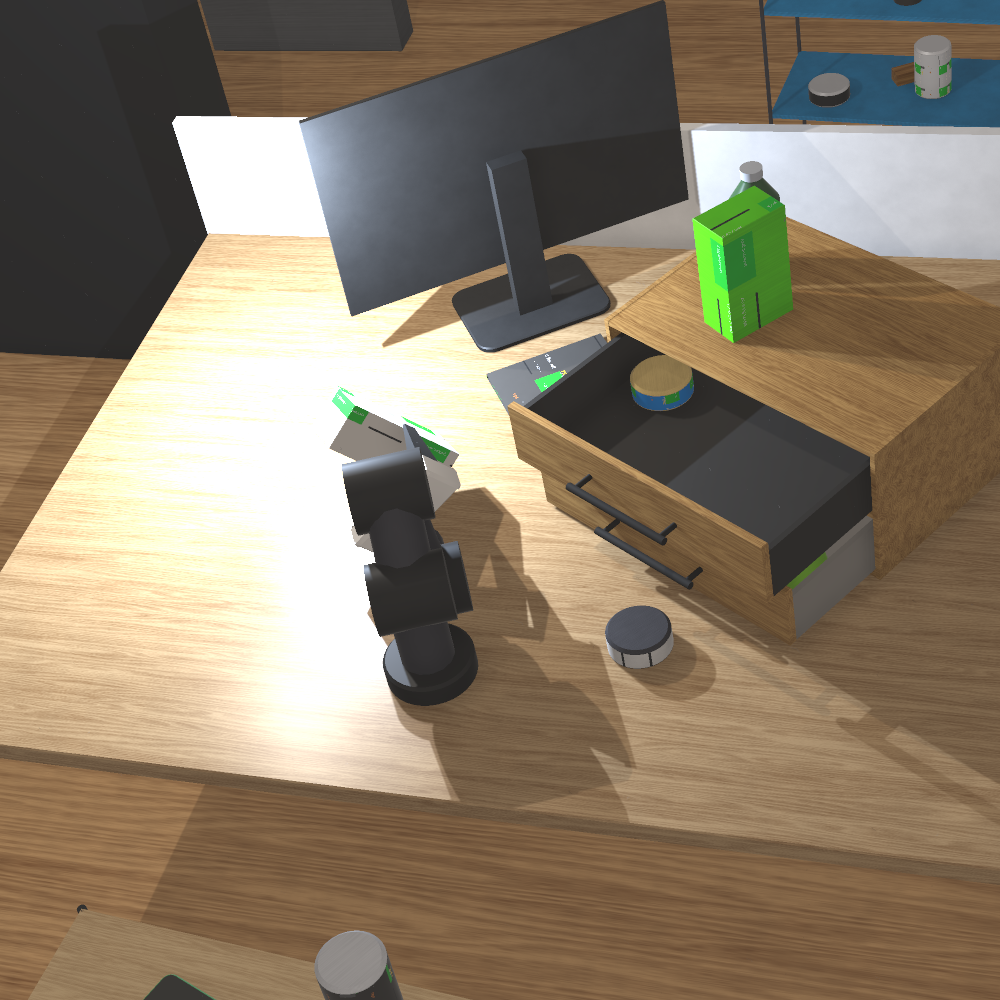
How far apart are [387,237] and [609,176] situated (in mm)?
354

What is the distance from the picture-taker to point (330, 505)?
2858 mm

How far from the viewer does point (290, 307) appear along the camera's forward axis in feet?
10.579

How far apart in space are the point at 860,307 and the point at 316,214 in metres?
1.076

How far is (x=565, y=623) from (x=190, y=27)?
6.826 ft

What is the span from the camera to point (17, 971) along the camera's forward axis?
3472 mm

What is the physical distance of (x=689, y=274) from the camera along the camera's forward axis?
275.5 centimetres

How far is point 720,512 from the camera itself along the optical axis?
2.550 metres

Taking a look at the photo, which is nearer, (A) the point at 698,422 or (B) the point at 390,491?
(B) the point at 390,491

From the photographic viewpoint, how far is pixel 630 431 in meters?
2.693

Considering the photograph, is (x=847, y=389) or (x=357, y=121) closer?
(x=847, y=389)

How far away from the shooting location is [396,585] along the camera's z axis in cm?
244.4

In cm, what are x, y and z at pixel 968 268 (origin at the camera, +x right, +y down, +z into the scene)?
(70.7, -34.9, 301.4)

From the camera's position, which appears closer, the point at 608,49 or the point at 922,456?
the point at 922,456

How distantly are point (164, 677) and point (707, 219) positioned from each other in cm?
93.4

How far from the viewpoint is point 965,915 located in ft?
10.642

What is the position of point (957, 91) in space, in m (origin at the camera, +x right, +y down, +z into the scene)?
(0.939, -0.839, 4.099)

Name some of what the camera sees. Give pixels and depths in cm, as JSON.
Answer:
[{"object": "can", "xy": [661, 383], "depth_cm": 270.0}]
